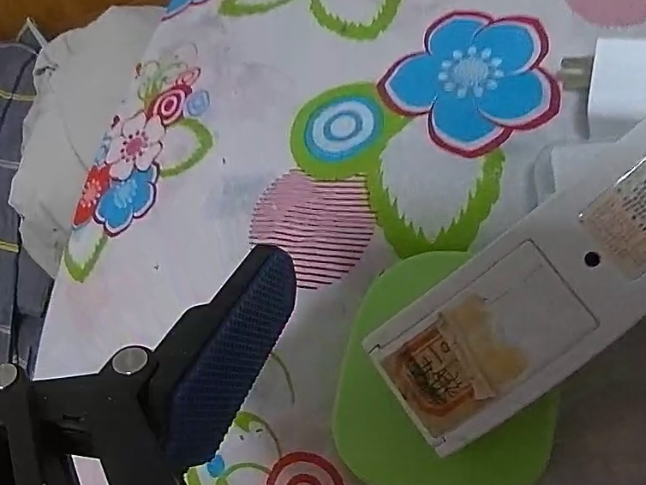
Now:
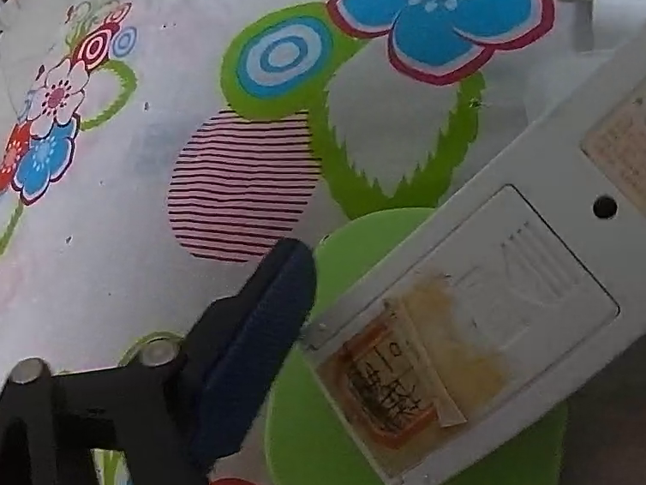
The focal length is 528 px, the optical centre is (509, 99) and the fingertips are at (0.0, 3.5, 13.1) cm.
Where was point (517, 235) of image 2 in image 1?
[534, 273]
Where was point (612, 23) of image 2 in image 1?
[603, 113]
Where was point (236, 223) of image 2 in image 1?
[309, 259]
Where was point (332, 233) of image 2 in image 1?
[388, 269]
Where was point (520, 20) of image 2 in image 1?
[533, 105]
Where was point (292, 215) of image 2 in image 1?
[355, 254]
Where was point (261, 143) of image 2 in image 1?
[327, 197]
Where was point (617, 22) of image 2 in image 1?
[607, 113]
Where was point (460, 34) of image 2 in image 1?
[485, 117]
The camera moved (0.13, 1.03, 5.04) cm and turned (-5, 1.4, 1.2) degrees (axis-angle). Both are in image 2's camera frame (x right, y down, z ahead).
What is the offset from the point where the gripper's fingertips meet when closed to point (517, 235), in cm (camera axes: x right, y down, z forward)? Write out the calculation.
Match in image 1: (534, 273)
Lens distortion: too large to triangulate
Estimated depth ≈ 9.1 cm
Right of the camera = (x - centre x) · depth / focal length = (517 - 509) · 9.1 / 528 = 0.1 cm
Down from the camera = (y - centre y) · depth / focal length = (235 - 99) · 9.1 / 528 = 2.3 cm
Offset = (right, down, depth) - fingertips = (0.1, 2.3, 9.1) - (0.0, 3.5, 13.1) = (0.1, -1.2, -4.0) cm
Between the fingers? no
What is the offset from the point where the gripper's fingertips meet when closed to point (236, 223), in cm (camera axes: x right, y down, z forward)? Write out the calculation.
Match in image 1: (309, 259)
Lens distortion: too large to triangulate
Estimated depth ≈ 14.1 cm
Right of the camera ≈ -8.3 cm
Down from the camera ≈ 3.7 cm
Offset = (right, down, depth) - fingertips = (-8.3, 3.7, 14.1) - (0.0, 3.5, 13.1) = (-8.3, 0.2, 1.0) cm
Between the fingers? no
